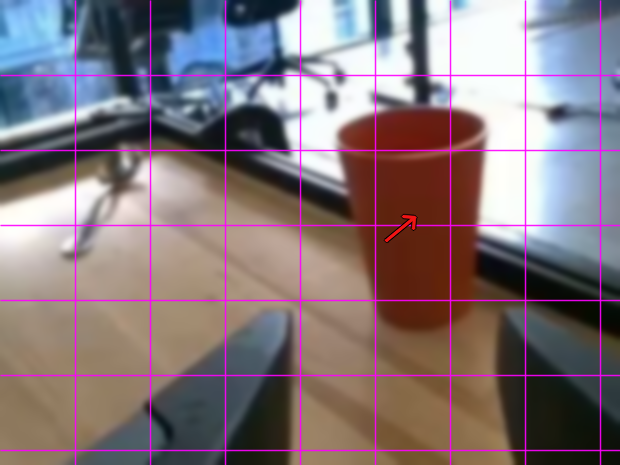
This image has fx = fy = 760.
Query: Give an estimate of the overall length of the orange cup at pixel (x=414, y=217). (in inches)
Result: approx. 4.8 inches
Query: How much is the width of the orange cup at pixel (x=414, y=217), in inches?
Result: approx. 2.6 inches
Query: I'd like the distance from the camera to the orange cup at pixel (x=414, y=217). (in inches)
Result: approx. 14.9 inches
